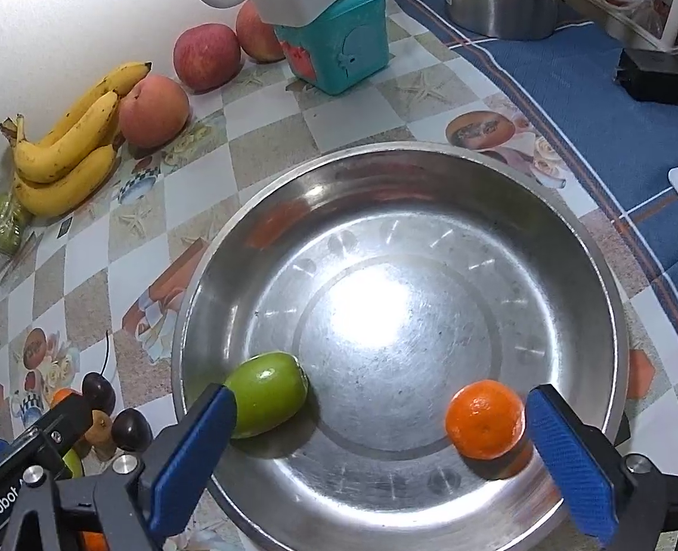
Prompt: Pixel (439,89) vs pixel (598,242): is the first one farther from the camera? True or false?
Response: true

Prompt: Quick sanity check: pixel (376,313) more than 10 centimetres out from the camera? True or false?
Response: true

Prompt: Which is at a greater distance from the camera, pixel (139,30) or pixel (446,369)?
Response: pixel (139,30)

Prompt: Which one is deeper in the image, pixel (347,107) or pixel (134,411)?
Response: pixel (347,107)

